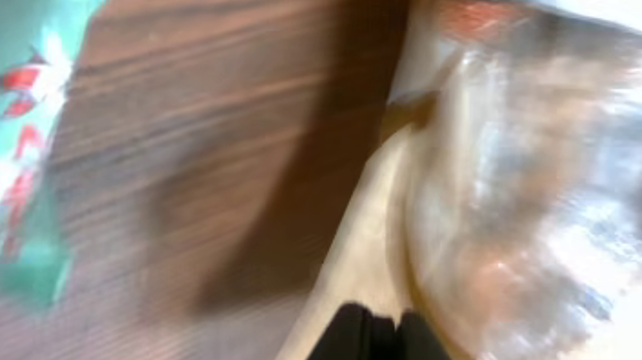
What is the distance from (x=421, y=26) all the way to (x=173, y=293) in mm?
119

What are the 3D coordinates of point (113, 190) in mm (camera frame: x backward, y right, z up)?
(-177, -59, -2)

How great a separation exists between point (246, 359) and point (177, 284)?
0.048 metres

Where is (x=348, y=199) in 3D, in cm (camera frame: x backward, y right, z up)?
(-21.9, 1.1, -0.7)

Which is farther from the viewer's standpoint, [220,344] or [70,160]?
[220,344]

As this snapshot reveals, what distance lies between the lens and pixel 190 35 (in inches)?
6.56

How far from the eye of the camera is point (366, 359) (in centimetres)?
8.1

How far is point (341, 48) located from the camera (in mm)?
190

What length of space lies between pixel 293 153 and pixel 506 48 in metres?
0.077

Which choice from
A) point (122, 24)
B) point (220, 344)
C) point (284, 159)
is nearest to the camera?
point (122, 24)

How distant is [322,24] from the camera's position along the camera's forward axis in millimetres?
184

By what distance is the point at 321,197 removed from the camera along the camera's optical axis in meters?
0.213

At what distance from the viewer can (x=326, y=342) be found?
0.264 ft

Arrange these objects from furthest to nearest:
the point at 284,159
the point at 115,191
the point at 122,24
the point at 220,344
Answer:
the point at 220,344 > the point at 284,159 > the point at 115,191 > the point at 122,24

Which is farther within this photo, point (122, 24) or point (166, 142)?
point (166, 142)

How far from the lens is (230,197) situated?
19.6 cm

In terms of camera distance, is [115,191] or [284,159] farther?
[284,159]

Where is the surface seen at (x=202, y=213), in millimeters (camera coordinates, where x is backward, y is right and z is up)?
(-194, -37, -10)

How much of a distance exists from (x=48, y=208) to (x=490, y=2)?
5.54 inches

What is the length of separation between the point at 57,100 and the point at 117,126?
1.7 cm

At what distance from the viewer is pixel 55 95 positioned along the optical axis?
0.518ft

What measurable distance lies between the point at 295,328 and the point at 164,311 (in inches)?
2.11

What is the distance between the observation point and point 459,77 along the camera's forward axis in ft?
0.601
